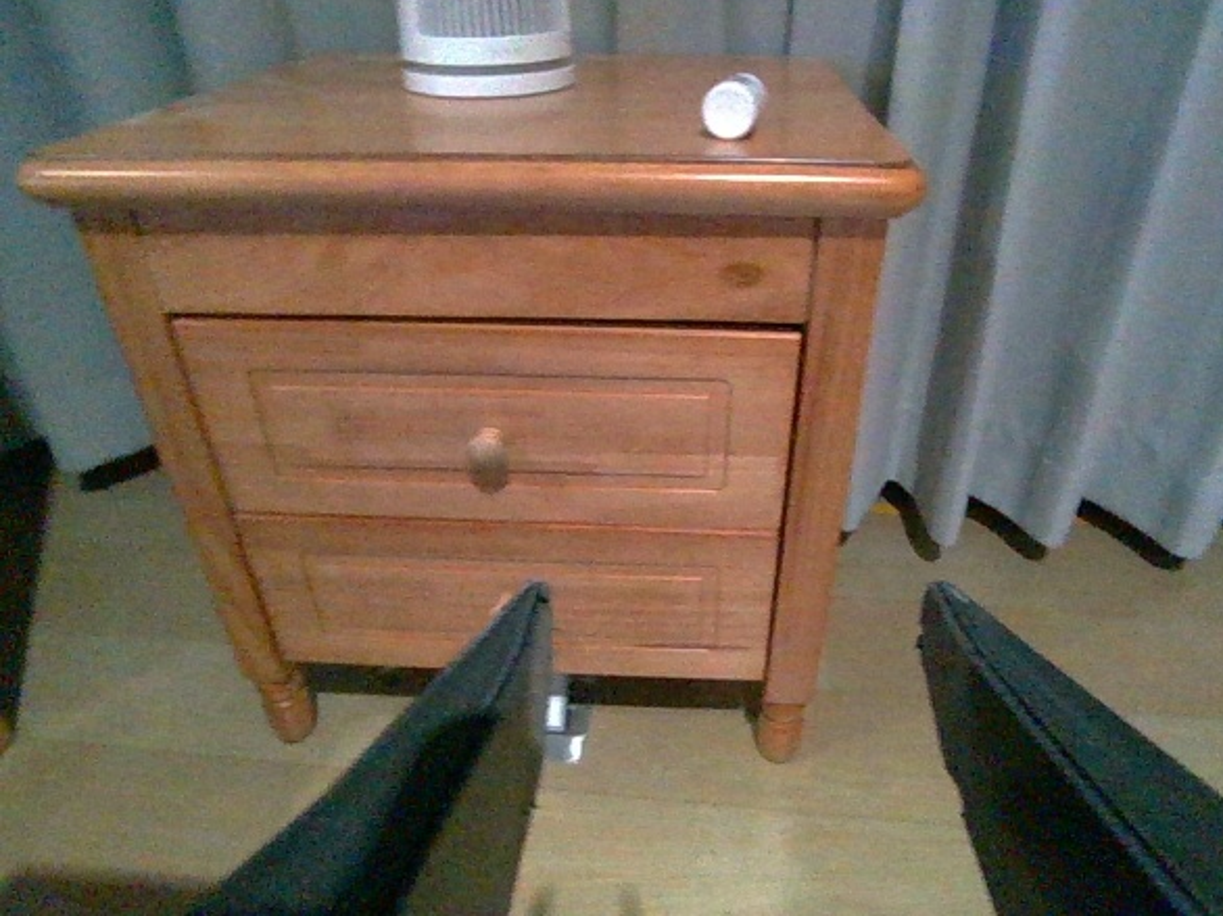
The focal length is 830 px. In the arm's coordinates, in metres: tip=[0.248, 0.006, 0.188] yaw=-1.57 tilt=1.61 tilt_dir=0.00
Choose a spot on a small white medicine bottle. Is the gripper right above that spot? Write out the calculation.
Small white medicine bottle: pixel (735, 105)
Going straight down, the gripper lands: below the picture
Gap right in the picture ≈ 0.029 m
Gap up in the picture ≈ 0.407 m
Picture right, in the arm's axes = (cos(yaw), sin(yaw)) = (cos(-1.57), sin(-1.57)) = (0.001, -1.000)
Picture up, in the arm's axes = (-sin(yaw), cos(yaw)) = (1.000, 0.001)
Move = gap right × picture right + gap up × picture up = 0.029 × (0.001, -1.000) + 0.407 × (1.000, 0.001) = (0.407, -0.029) m
New position = tip + move = (0.248, 0.006) + (0.407, -0.029) = (0.655, -0.023) m
Distance to move = √(0.407² + (-0.029)²) = 0.408 m
Lined up (within 0.02 m)? 0.408 ≥ 0.02, so no
